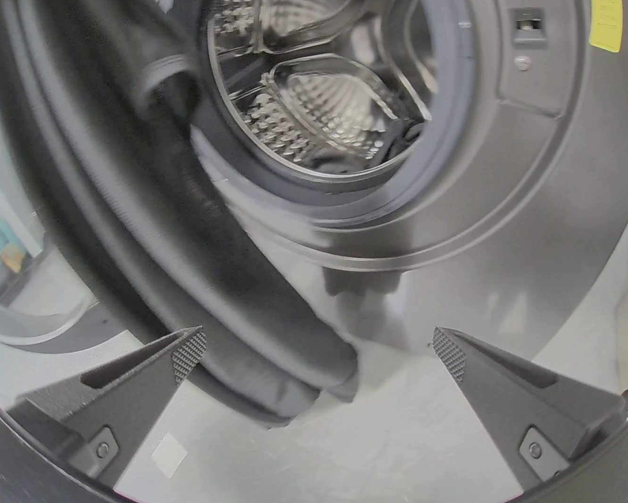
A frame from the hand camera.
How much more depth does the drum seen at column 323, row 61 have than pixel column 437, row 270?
15.6 centimetres
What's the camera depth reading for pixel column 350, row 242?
27.9 centimetres
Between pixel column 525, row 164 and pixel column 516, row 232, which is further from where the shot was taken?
pixel column 516, row 232
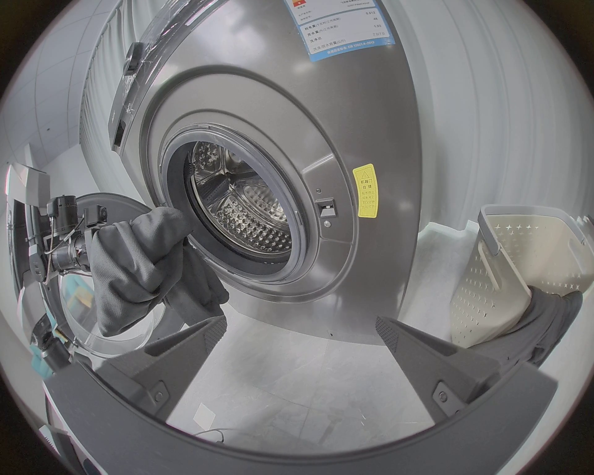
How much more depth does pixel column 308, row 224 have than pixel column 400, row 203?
6.7 centimetres
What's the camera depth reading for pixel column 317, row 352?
45.0 centimetres
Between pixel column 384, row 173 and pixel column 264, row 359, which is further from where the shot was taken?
pixel column 264, row 359
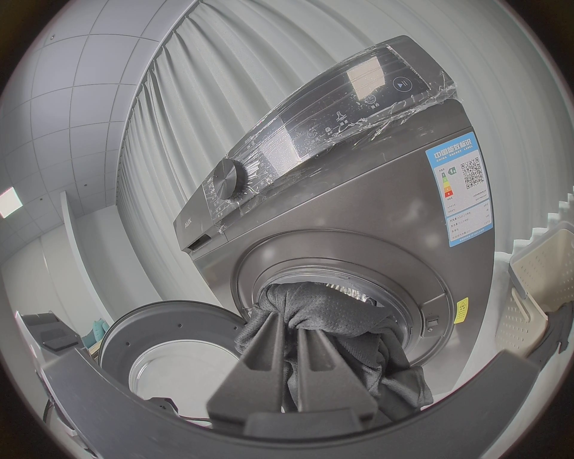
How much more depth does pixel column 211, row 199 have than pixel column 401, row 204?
11.5 centimetres
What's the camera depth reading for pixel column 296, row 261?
24.1 centimetres
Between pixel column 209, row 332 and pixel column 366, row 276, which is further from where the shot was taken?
pixel column 209, row 332
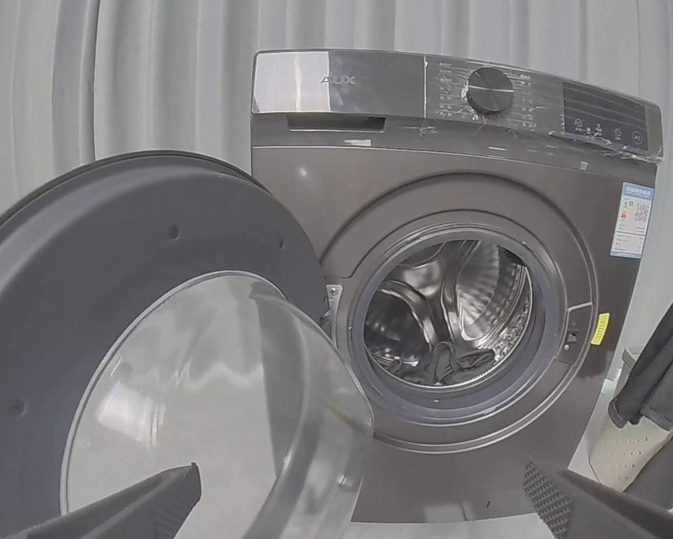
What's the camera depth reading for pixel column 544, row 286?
46.3 centimetres
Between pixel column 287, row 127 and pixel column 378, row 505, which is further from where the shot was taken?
pixel column 378, row 505
